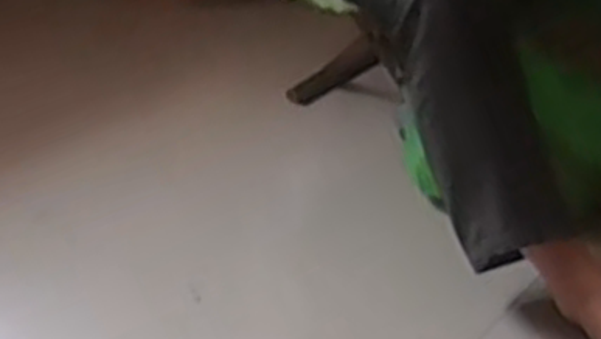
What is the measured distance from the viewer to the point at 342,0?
1.427m

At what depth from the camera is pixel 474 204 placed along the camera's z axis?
3.981ft

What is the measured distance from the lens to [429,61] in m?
1.190

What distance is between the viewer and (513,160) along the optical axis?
1209mm

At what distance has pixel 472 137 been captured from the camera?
1193 millimetres

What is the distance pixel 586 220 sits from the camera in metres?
1.278
